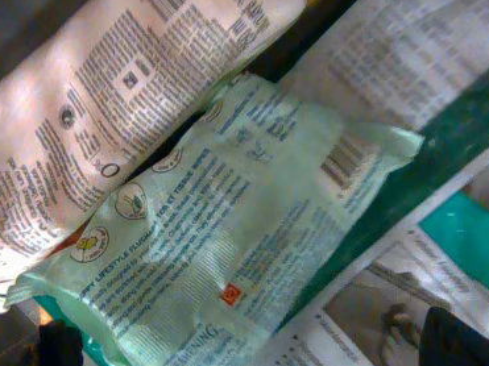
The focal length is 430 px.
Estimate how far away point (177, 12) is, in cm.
12.9
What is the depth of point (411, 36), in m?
0.148
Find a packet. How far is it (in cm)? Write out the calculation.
Pixel: (206, 242)
Opposite edges: (109, 361), (308, 104)
Apparent size = sqrt((308 - 109)^2 + (361 - 104)^2) = 325 px
Physical size: about 10.2 cm
Distance from the camera = focal length * physical size / apparent size = 430 * 10.2 / 325 = 13.5 cm
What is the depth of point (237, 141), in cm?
13.4
